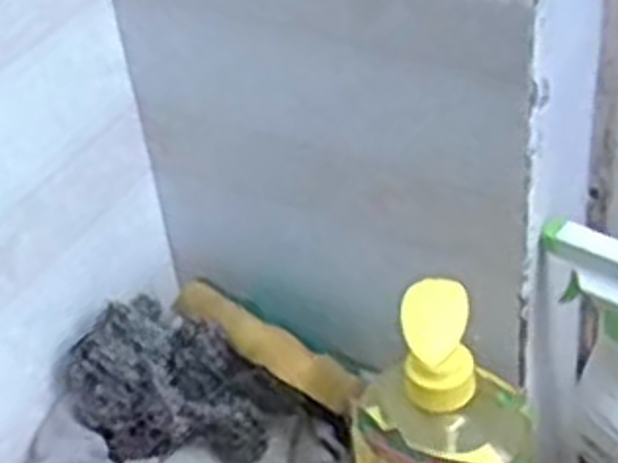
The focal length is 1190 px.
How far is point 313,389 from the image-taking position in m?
0.711

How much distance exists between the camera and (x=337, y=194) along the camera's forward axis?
2.265 feet

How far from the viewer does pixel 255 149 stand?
0.700 m

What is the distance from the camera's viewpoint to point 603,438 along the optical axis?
712mm

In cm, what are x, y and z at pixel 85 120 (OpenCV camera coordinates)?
(-12.7, -6.4, 70.2)

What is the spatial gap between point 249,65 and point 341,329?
0.644 ft

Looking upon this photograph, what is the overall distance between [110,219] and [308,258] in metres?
0.123

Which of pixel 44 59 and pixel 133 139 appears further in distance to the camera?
pixel 133 139

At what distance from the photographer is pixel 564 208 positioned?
29.06 inches

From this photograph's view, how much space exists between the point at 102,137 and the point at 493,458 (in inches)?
11.69

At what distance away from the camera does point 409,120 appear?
62.3 cm

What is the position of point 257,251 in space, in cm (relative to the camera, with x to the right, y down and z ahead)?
(-3.2, 1.2, 75.9)

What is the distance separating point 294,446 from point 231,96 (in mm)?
232

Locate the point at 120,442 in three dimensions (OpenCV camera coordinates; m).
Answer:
(-0.112, 0.127, 0.735)

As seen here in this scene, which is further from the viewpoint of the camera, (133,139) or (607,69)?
(133,139)

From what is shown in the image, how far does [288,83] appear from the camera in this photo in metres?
0.651

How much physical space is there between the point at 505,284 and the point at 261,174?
0.158 meters

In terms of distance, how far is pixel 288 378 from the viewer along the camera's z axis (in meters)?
0.714

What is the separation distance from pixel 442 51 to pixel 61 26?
212 mm

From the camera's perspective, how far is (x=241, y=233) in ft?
2.474
